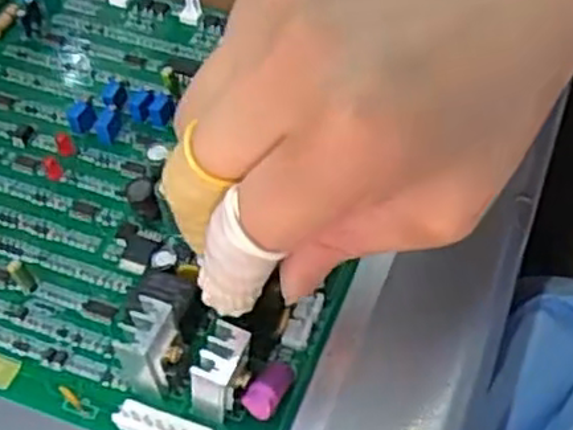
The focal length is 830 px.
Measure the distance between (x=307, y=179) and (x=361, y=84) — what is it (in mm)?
24

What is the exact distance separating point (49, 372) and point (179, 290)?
1.80 inches

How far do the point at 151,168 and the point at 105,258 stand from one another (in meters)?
0.033

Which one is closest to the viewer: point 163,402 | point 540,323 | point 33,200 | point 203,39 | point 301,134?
point 301,134

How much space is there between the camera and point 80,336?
0.265 meters

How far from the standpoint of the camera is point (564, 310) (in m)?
0.394

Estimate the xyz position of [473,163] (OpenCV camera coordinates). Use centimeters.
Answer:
(4.5, -1.2, 19.6)

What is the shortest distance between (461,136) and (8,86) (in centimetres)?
20.9

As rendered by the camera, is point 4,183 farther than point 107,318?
Yes

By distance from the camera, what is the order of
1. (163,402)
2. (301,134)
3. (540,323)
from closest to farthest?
1. (301,134)
2. (163,402)
3. (540,323)

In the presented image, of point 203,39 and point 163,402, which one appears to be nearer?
point 163,402

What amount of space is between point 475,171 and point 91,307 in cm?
13.5

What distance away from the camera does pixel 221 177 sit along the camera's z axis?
0.652 feet

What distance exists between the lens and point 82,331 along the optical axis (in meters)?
0.267

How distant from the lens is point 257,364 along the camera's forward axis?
256mm

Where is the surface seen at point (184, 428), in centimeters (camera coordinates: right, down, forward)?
(-2.8, 5.9, 23.8)

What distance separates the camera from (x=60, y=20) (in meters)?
0.356

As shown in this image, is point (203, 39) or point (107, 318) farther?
point (203, 39)

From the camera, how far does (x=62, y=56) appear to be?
1.123 feet

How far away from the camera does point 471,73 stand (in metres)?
0.185

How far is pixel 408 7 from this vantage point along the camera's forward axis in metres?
0.190

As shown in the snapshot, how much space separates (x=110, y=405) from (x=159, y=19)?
0.560ft

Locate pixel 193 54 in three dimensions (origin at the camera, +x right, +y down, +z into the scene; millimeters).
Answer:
(-37, -65, 339)
